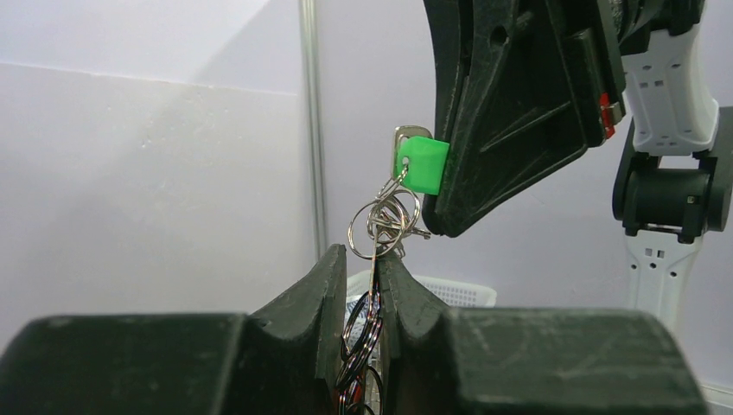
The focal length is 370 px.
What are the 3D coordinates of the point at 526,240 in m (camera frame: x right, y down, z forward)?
(0.338, 0.065, 0.783)

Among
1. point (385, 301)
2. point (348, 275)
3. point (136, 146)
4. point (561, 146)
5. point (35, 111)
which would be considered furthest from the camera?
point (348, 275)

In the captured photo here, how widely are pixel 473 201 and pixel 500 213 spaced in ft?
2.294

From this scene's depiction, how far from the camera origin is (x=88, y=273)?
0.629 metres

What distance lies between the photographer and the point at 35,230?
22.37 inches

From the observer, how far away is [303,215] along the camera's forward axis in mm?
1048

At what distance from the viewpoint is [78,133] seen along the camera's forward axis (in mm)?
605

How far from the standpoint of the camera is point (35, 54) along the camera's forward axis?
556mm

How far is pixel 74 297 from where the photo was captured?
0.616m

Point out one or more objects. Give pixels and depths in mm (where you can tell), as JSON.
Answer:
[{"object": "keyring", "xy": [387, 223]}, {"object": "key", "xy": [422, 164], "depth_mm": 145}]

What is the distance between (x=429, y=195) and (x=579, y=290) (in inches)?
28.77

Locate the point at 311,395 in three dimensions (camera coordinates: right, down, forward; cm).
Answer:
(-0.9, 3.0, 6.0)

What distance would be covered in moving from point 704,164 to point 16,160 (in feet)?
2.856

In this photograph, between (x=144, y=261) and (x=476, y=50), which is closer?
(x=476, y=50)

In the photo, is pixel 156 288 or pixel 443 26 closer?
pixel 443 26

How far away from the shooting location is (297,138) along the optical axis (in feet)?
3.301

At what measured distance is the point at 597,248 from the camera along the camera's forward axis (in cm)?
71.1

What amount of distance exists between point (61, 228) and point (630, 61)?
780mm
